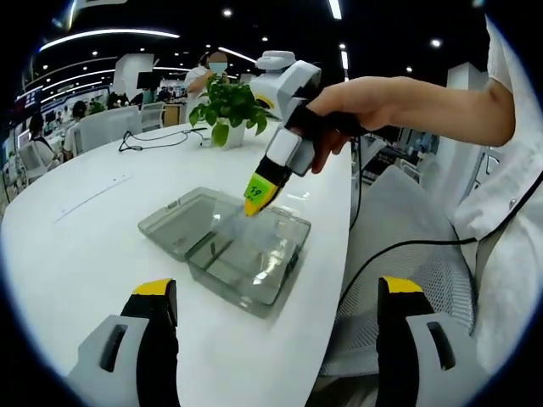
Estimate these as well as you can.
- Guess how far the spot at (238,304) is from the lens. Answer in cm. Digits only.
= 18.9
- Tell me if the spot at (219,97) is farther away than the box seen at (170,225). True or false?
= true
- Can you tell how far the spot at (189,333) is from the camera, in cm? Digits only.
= 14.0
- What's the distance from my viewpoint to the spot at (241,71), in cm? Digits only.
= 426.4
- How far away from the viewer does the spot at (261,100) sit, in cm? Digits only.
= 18.6
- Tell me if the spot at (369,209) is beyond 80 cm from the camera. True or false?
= false
